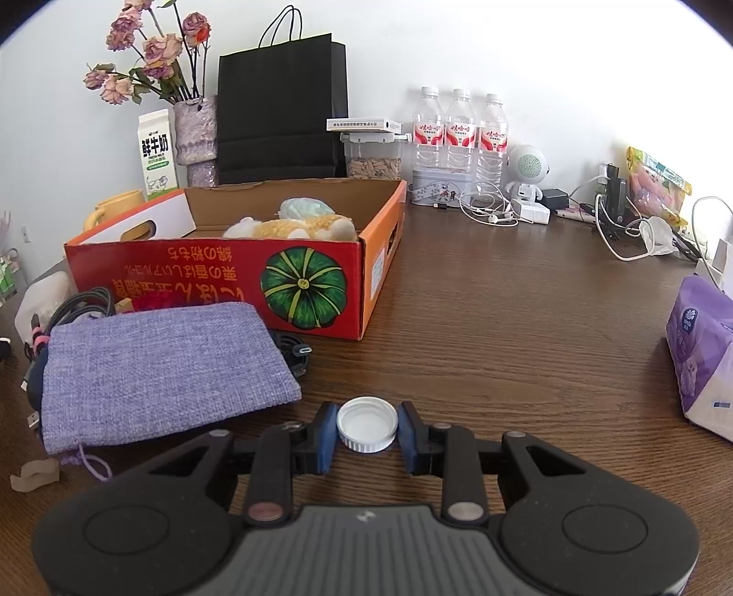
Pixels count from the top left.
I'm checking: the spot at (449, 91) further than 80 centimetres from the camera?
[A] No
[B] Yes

A

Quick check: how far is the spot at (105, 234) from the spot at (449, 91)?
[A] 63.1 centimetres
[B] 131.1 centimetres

A

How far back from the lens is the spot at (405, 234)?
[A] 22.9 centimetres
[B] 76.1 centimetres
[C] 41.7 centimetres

C

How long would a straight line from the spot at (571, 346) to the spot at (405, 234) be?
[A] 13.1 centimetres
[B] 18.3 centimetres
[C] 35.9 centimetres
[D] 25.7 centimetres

D

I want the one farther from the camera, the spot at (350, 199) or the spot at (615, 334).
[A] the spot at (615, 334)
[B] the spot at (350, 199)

B

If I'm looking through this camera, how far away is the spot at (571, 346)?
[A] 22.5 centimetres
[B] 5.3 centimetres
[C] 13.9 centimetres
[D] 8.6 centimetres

A

